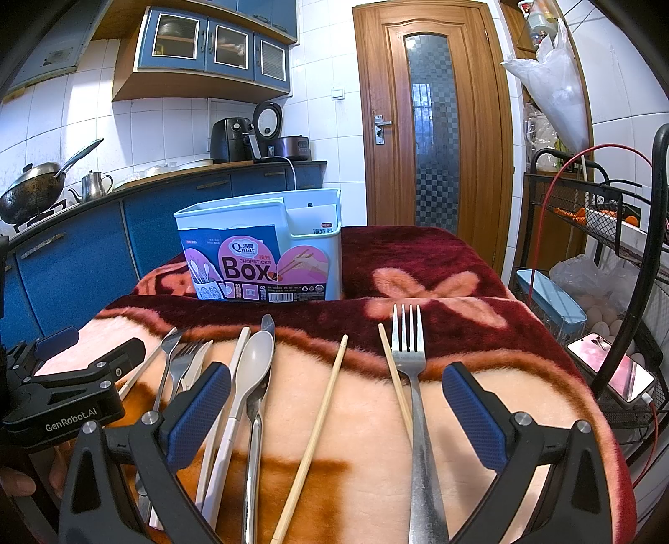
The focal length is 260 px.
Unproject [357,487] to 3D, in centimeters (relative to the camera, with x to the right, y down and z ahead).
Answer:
(1.1, 9.5, 9.7)

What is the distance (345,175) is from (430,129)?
600 millimetres

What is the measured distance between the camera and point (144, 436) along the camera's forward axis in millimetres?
52

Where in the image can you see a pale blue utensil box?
[293, 218]

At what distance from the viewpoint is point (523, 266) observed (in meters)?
0.456

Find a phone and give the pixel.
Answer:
(619, 374)

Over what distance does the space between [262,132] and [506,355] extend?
5.555 feet

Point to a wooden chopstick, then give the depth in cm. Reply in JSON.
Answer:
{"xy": [320, 421], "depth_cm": 13.6}

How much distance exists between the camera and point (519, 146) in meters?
0.947

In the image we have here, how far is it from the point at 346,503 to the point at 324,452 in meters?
0.033

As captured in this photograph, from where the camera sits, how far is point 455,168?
46.53 inches

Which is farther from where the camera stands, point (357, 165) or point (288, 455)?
point (357, 165)

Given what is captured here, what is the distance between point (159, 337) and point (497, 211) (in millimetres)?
1525

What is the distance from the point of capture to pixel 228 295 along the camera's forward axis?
271 mm

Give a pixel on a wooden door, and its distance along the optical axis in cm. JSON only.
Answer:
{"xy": [431, 126], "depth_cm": 112.3}

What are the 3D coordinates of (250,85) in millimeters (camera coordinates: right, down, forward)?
(-483, -1168, 1054)

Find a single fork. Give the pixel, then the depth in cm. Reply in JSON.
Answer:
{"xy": [412, 377], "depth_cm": 16.0}

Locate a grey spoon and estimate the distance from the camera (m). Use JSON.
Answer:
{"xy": [255, 368], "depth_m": 0.167}

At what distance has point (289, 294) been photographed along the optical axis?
10.55 inches

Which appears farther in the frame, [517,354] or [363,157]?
[363,157]

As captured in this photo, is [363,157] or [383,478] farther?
[363,157]

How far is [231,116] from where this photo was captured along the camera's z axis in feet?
4.194

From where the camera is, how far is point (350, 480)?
10.2 cm
